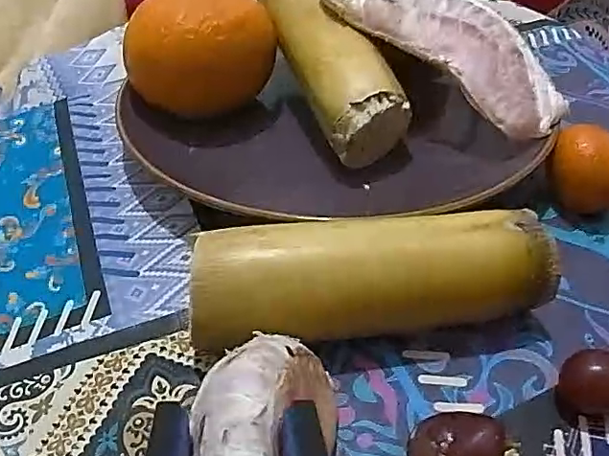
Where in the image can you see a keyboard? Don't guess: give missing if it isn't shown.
missing
